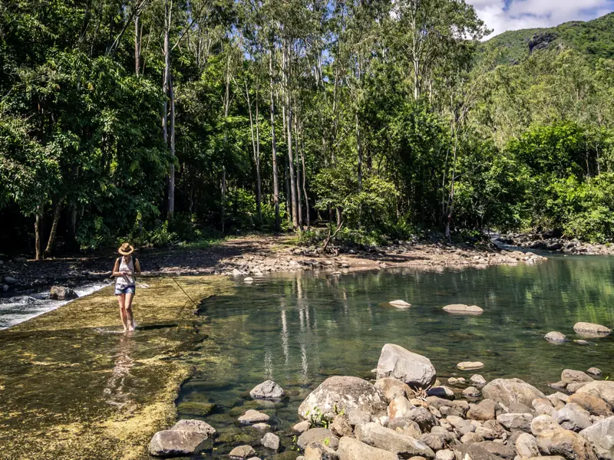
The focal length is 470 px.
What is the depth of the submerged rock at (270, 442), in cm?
530.9
